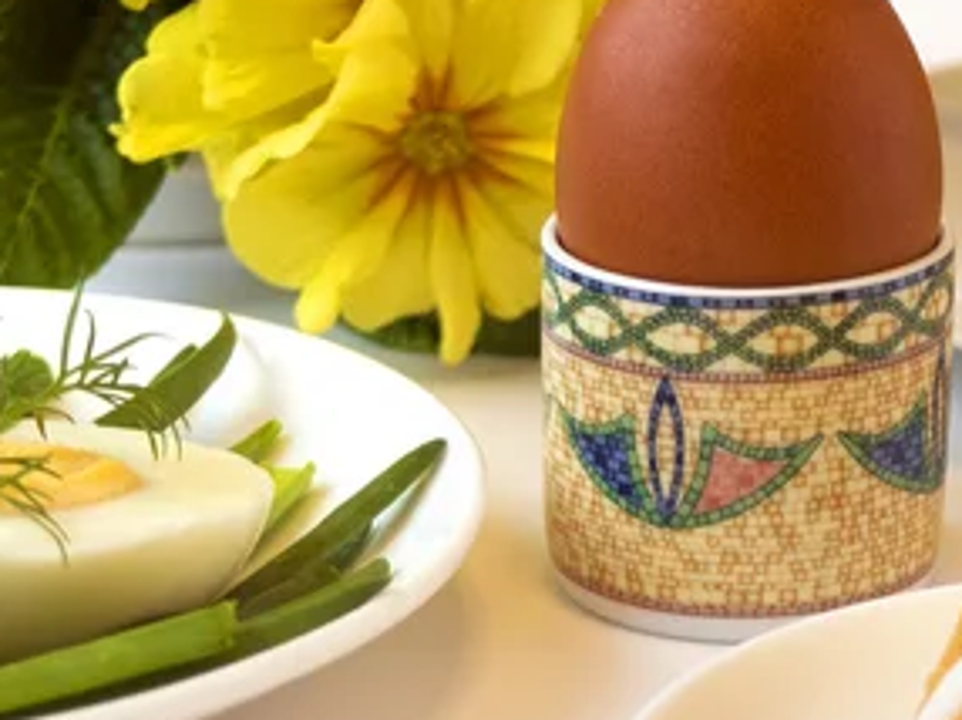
more distant of the yellow flower @ x=428, y=146 / the sliced egg half @ x=25, y=570:
yellow flower
the sliced egg half @ x=25, y=570 ↔ the brown egg @ x=748, y=119 distance (m):
0.099
the mosaic pattern egg cup @ x=741, y=442 depth value (m):
0.548
the mosaic pattern egg cup @ x=741, y=442 distance from the yellow flower @ x=428, y=146 (m):
0.086
depth of the brown egg @ x=748, y=119 (m):
0.538
pixel x=331, y=180 distance from viewpoint (m):
0.610
